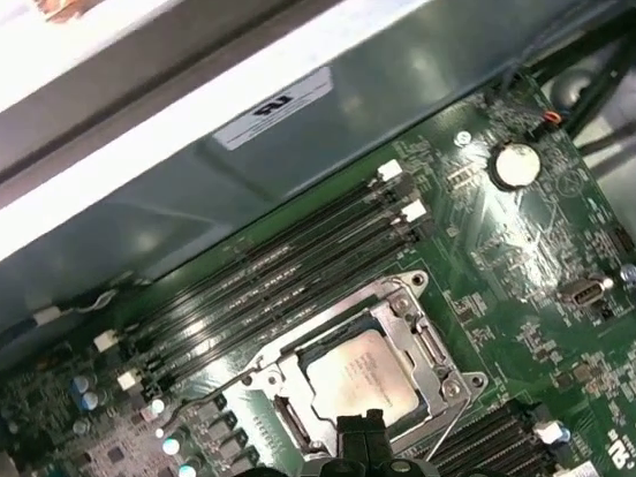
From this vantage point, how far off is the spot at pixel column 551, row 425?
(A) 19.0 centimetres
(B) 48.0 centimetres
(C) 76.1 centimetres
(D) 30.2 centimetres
A
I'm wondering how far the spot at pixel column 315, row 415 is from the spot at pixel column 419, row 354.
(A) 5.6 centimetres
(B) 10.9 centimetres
A
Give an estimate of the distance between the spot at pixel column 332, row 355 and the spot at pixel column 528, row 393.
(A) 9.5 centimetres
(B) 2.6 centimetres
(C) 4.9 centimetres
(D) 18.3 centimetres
A
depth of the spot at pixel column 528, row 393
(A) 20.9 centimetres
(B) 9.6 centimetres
A
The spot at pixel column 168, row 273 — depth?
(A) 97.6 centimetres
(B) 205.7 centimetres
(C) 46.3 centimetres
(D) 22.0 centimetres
D
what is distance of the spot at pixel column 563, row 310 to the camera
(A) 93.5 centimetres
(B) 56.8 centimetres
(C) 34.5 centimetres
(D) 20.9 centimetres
D
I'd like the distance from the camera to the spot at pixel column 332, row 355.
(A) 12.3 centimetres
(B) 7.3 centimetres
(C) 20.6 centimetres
C
